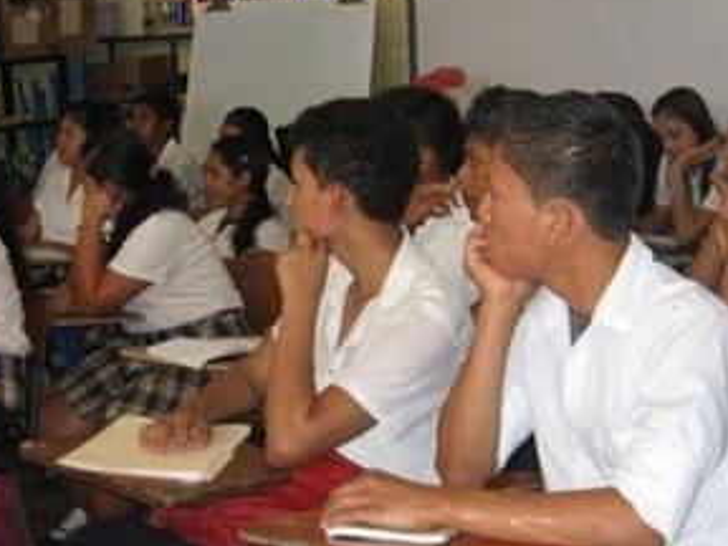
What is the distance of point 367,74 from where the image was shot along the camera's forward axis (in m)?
7.07

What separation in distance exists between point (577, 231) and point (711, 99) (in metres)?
4.12

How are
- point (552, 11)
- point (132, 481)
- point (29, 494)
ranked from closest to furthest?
point (132, 481) → point (29, 494) → point (552, 11)

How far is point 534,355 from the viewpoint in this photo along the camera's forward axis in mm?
2293

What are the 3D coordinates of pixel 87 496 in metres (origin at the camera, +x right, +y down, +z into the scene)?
(-0.70, 0.57, 4.01)

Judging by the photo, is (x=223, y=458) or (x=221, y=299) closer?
(x=223, y=458)

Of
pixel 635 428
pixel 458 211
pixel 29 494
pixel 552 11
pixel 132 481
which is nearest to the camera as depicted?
pixel 635 428

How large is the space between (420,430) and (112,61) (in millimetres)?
5986

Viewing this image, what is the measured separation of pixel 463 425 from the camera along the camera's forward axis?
7.67ft

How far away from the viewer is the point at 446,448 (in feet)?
7.78

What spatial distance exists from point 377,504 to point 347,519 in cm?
5

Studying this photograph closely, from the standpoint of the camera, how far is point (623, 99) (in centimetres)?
483

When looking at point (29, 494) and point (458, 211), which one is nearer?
point (458, 211)

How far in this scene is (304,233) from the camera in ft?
9.14

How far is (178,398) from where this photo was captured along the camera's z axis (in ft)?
13.4

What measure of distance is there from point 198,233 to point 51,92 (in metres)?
4.06

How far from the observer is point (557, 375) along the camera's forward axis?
2241 mm

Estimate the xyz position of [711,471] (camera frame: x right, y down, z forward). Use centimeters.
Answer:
(43, 25, 202)

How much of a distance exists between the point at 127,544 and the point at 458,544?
0.95 metres

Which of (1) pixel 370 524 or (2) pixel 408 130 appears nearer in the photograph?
(1) pixel 370 524

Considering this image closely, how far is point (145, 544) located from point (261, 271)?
176 centimetres

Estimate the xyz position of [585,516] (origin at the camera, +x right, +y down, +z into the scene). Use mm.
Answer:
(270, 299, 1981)

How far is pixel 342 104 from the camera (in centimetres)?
284
